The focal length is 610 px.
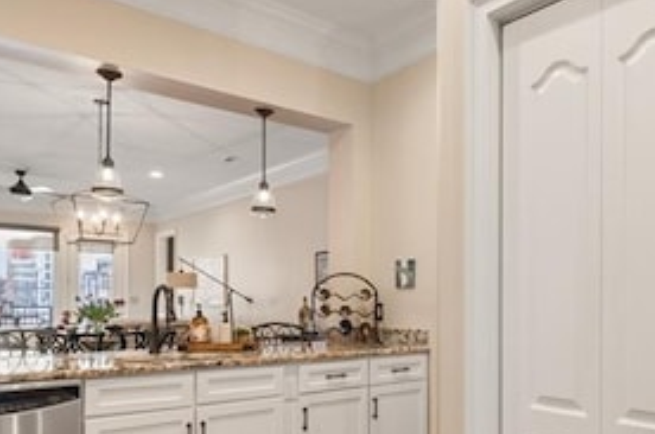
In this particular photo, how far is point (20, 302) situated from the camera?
10.8 m

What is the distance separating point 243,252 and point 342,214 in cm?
440

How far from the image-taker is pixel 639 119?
1665mm

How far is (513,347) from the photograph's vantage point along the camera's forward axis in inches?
76.9

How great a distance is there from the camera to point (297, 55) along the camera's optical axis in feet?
13.8

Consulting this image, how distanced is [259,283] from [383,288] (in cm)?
411

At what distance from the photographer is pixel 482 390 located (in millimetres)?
1973

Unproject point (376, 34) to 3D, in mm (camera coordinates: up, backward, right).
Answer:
(1199, -4357, 375)

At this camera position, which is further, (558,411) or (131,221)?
(131,221)

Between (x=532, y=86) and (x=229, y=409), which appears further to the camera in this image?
(x=229, y=409)

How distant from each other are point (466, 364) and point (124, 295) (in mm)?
10405

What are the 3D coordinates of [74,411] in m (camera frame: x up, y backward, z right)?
(-0.84, -2.66, -1.04)

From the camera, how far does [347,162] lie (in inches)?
178

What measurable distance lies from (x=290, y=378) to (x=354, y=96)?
2.14 m

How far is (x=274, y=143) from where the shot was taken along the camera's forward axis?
676cm

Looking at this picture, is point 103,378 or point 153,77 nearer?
point 103,378

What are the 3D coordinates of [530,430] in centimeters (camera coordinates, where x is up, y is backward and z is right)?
(-71, -186, 67)

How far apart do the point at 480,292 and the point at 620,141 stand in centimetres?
66

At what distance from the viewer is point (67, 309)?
1084 centimetres

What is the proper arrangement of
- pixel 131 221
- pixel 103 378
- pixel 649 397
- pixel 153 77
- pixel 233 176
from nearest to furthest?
pixel 649 397 → pixel 103 378 → pixel 153 77 → pixel 233 176 → pixel 131 221

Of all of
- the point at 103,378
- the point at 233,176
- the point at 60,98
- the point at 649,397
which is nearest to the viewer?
the point at 649,397

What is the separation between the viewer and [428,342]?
12.9 ft

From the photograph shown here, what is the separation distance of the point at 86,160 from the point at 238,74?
447 centimetres
